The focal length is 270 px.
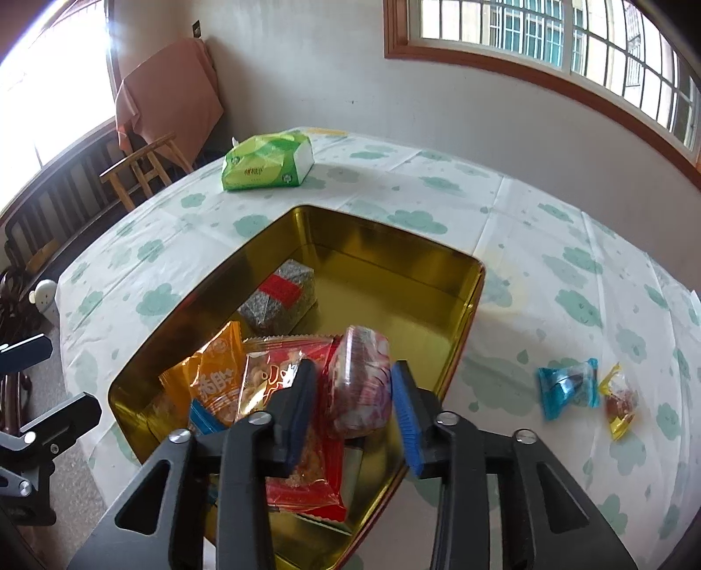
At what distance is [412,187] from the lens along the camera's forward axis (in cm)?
35.8

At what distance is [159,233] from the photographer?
12.83 inches

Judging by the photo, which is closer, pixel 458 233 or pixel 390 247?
pixel 390 247

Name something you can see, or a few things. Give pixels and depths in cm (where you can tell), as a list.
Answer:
- gold tin (386, 246): 22.3 cm
- orange packet (210, 386): 13.0 cm
- pink-wrapped snack (360, 386): 10.9 cm
- bench (65, 194)
- red-and-clear packet (261, 378)

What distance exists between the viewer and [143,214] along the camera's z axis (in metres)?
0.378

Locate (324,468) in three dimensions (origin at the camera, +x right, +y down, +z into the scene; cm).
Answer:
(-1.2, 7.7, 10.3)

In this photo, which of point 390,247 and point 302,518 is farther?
point 390,247

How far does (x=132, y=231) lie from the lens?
0.345 meters

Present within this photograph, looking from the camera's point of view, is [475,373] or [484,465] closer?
[484,465]

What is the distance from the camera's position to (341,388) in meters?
0.109

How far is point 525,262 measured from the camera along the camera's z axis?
0.251 m

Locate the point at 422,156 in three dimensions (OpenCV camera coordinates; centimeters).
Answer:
(13.2, -26.2, 44.4)

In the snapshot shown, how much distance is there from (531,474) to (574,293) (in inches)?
10.39

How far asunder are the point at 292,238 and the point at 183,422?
0.607 ft

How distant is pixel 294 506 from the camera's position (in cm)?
9.5

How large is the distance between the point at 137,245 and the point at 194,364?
12.42 inches

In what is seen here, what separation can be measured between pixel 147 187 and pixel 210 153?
5.561 feet

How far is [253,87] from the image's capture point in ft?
4.430
